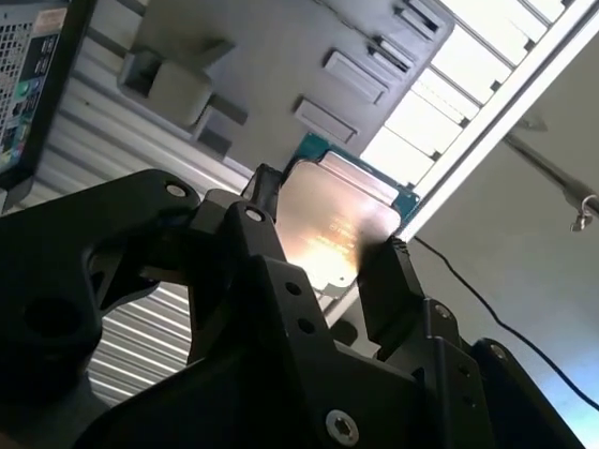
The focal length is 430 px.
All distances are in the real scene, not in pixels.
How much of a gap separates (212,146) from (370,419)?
334 mm

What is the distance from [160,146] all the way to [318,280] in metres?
0.308

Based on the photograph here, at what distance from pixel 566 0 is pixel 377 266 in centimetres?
33.7

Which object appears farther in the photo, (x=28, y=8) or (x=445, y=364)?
(x=28, y=8)

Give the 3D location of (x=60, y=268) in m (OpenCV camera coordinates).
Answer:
(-0.039, 0.007, 0.070)

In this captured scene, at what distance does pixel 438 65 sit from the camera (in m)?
0.368

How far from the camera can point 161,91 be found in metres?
0.243

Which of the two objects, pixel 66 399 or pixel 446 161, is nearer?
pixel 66 399

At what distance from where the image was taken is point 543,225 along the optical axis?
54.82 inches

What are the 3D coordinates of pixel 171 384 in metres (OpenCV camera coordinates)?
(-0.020, 0.025, 0.067)

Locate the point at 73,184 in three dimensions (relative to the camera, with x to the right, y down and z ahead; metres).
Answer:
(-0.227, -0.040, 0.434)

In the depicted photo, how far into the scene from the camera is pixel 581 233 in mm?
1404

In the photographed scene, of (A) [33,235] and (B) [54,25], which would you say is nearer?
(A) [33,235]

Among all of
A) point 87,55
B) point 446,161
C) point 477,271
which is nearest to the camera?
point 87,55

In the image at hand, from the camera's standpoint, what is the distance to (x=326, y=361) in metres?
0.072

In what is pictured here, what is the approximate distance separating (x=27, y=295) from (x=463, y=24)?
0.383 meters

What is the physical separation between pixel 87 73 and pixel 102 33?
0.038 metres

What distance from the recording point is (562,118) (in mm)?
1214

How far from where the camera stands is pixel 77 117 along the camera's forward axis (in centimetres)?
40.0

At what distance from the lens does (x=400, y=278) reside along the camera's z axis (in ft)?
0.437

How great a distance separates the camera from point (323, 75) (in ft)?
1.210

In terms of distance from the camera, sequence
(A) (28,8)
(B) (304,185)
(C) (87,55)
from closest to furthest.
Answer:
1. (B) (304,185)
2. (A) (28,8)
3. (C) (87,55)

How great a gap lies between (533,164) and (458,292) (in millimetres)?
990
